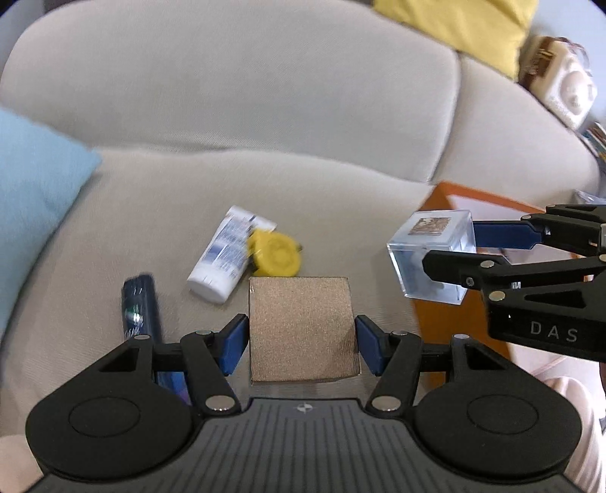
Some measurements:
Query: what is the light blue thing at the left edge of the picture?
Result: it's a cushion.
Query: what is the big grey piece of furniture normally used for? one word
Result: sitting
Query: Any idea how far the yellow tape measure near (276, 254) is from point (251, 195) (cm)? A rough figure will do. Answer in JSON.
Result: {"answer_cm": 11}
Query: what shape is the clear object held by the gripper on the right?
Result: it's shaped like a cube.
